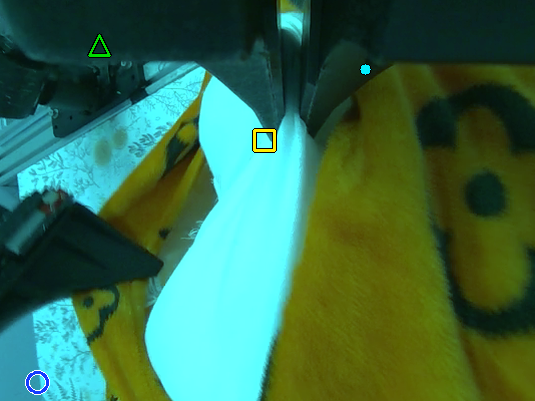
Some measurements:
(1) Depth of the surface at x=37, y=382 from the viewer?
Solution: 639 mm.
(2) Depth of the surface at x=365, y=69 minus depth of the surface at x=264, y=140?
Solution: -53 mm.
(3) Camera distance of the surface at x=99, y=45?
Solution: 35 mm.
